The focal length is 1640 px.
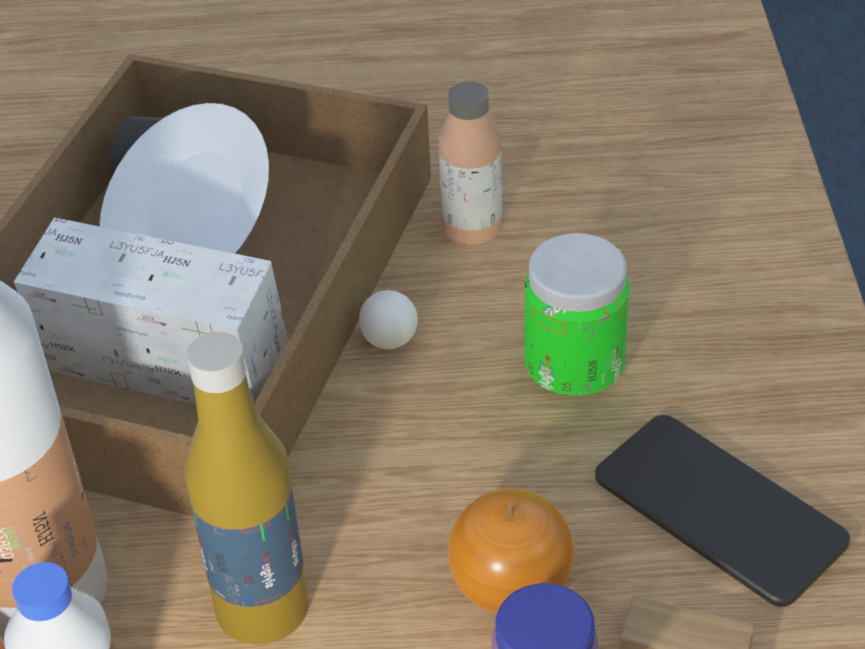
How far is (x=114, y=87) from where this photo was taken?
4.346ft

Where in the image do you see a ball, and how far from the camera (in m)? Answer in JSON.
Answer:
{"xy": [388, 319], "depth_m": 1.174}

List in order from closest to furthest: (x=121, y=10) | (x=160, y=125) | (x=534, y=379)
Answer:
1. (x=534, y=379)
2. (x=160, y=125)
3. (x=121, y=10)

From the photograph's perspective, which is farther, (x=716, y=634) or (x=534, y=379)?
(x=534, y=379)

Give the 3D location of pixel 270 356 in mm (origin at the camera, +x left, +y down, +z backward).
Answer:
(114, 22, -1152)

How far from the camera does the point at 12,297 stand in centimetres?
89.6

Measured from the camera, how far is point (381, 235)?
4.068ft

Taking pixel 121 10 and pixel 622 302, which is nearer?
pixel 622 302

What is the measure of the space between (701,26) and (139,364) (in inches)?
24.86

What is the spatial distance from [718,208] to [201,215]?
0.41m

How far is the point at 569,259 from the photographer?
44.10 inches

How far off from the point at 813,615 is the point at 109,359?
0.51m

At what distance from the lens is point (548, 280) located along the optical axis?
3.626 feet

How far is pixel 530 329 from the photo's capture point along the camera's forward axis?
1138mm

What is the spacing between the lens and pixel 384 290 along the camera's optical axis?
1.25 metres

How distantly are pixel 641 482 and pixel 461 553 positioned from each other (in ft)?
0.52

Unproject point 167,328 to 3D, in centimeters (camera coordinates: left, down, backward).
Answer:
(17.8, 0.3, -110.4)

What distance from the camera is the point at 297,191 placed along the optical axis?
1332 millimetres

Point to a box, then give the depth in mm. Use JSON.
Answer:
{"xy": [146, 308], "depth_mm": 1097}
